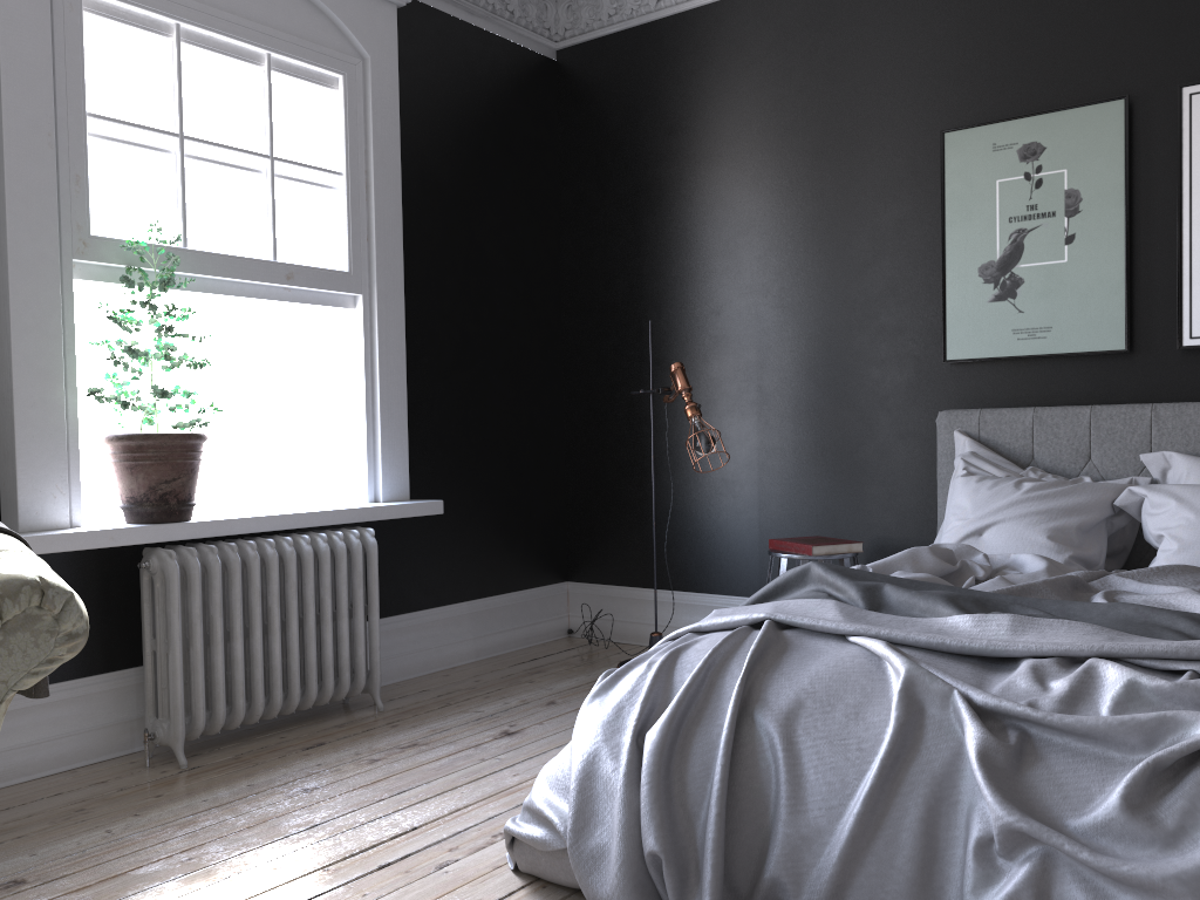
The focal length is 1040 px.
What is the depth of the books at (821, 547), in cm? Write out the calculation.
Edge pixels: (768, 546), (862, 546)
True size ≈ 43.1 cm
Apparent size = 862 - 768 = 94 px
Depth = focal length × true size / apparent size = 1040 × 43.1 / 94 = 476.9 cm
